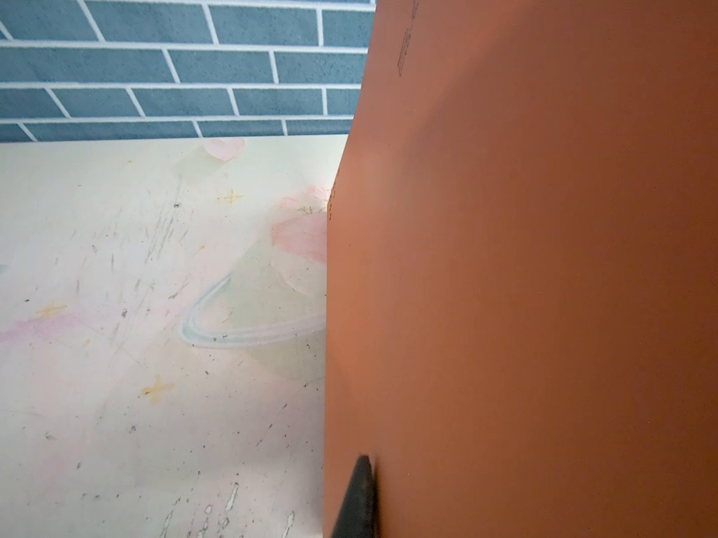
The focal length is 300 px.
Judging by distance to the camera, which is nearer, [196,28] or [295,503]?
[295,503]

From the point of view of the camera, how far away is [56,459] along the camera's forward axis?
0.756 ft

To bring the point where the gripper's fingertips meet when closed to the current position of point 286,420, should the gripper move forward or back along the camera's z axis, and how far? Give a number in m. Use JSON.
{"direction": "forward", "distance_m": 0.155}

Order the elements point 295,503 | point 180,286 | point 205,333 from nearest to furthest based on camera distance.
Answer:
point 295,503 < point 205,333 < point 180,286

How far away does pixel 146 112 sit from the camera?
1.482 ft

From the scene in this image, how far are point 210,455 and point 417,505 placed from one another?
0.225 meters

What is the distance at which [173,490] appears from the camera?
21.7 centimetres

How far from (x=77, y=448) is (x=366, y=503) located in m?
0.284

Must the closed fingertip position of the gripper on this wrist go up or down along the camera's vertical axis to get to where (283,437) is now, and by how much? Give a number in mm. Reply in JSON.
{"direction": "down", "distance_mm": 70}

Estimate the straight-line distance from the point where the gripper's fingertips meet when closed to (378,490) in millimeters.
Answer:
7

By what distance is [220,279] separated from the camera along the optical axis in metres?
0.322

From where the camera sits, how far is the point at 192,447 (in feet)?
0.766

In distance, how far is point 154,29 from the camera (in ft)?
1.255

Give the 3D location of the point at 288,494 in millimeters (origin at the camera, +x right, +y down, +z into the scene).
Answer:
(-52, 157, 216)

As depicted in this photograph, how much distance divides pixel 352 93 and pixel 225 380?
0.397 m

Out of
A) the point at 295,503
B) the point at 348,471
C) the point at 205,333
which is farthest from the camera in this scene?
the point at 205,333

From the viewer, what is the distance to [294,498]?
21.5 centimetres

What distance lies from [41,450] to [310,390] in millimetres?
204

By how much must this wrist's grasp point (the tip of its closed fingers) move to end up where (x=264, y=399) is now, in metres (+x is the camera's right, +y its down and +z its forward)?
(-0.084, 0.047, 0.165)

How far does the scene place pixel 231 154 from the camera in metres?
0.430

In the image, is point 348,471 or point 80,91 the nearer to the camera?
point 348,471

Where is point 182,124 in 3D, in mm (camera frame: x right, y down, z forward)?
(-254, -194, 468)

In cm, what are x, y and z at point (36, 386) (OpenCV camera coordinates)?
(-26.9, 9.2, 26.1)

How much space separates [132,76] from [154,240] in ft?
0.717

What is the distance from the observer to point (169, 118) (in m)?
0.460

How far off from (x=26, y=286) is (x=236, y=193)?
0.216 m

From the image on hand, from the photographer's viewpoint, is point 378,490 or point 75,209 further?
point 75,209
